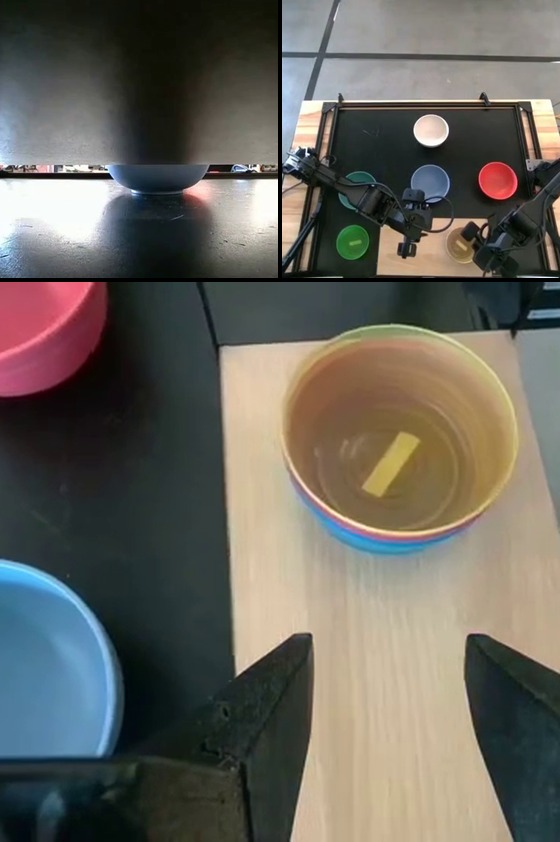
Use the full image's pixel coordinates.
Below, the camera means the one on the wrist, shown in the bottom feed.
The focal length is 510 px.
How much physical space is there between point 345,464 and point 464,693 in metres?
0.14

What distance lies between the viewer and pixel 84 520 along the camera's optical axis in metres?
0.35

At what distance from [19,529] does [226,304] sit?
22.4cm

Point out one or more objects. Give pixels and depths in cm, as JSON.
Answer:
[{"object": "pale wooden shelf", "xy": [386, 594], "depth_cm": 27.8}]

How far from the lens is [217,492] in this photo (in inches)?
13.85

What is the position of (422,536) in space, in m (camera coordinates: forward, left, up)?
(0.237, -0.069, 0.012)

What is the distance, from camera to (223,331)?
1.275 feet

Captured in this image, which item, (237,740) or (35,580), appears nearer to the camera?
(237,740)

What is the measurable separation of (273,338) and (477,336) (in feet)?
0.49

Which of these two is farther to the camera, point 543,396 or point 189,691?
point 543,396

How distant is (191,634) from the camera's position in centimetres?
32.4

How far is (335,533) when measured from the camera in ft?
0.89

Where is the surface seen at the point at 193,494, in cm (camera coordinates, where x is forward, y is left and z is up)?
(35.2, 5.7, 4.6)

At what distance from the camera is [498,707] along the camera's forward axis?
8.1 cm

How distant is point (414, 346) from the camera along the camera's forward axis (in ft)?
0.91

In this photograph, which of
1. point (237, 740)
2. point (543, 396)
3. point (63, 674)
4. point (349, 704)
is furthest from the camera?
point (543, 396)

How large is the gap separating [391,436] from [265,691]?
24.1 cm

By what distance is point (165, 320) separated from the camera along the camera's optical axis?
0.40 meters
